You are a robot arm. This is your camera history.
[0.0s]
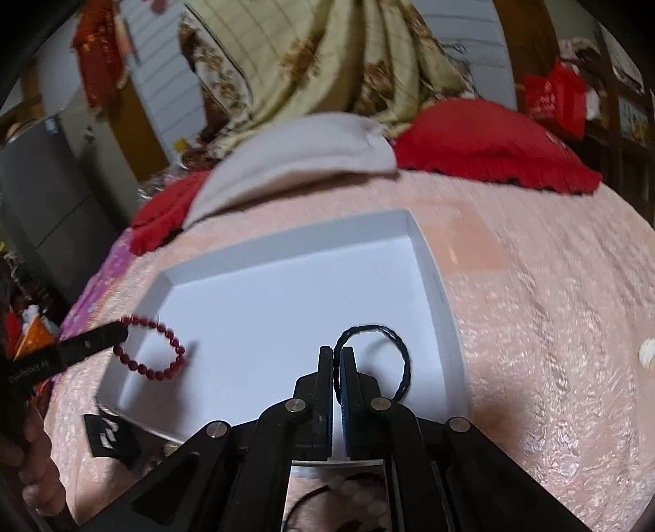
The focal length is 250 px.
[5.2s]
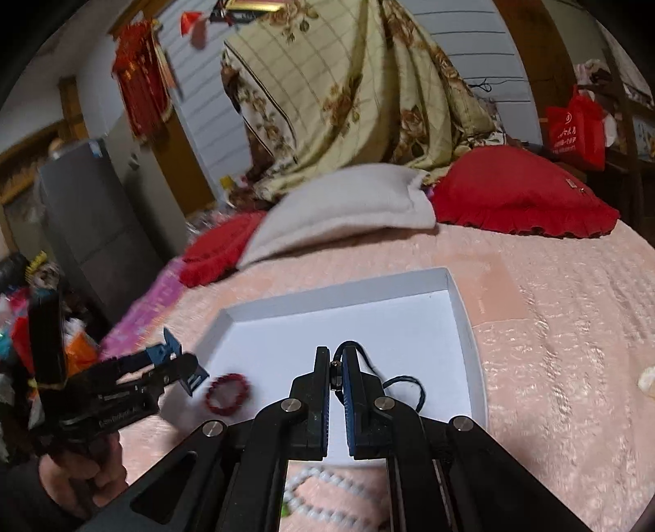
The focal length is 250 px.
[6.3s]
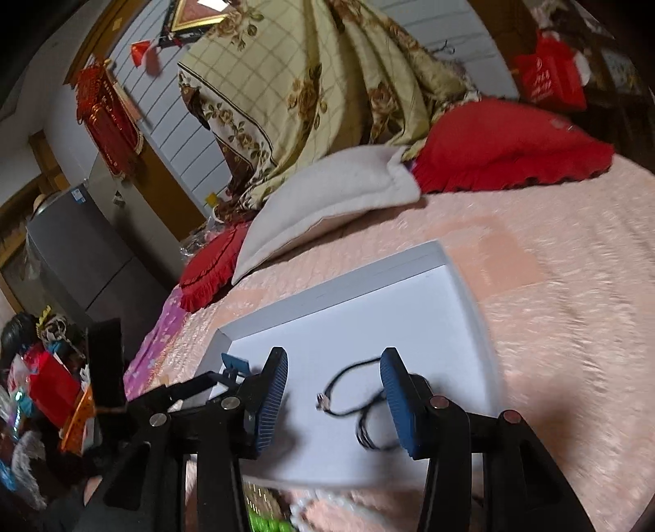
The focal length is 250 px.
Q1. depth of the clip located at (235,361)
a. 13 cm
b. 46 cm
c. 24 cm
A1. c

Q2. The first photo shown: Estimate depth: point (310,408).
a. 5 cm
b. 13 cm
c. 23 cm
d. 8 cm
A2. d

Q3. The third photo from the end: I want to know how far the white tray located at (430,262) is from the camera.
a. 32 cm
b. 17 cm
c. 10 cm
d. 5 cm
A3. b

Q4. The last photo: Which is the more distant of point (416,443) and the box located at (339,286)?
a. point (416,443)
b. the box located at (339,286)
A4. b

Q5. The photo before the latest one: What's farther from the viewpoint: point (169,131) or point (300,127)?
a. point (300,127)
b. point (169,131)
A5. b

